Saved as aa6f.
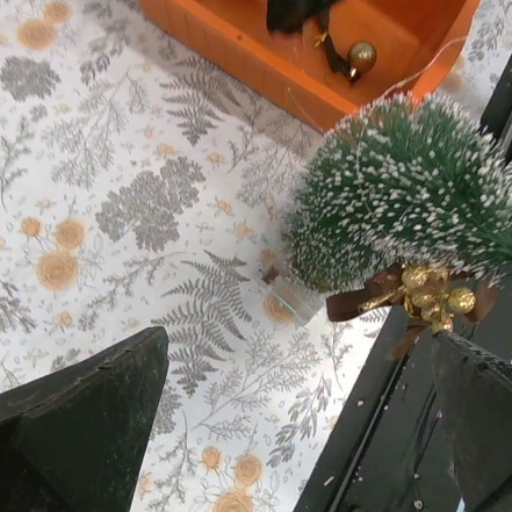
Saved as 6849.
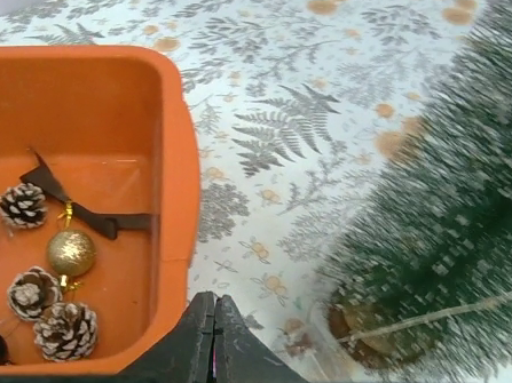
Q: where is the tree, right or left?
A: right
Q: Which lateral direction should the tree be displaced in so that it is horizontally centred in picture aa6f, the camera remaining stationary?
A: left
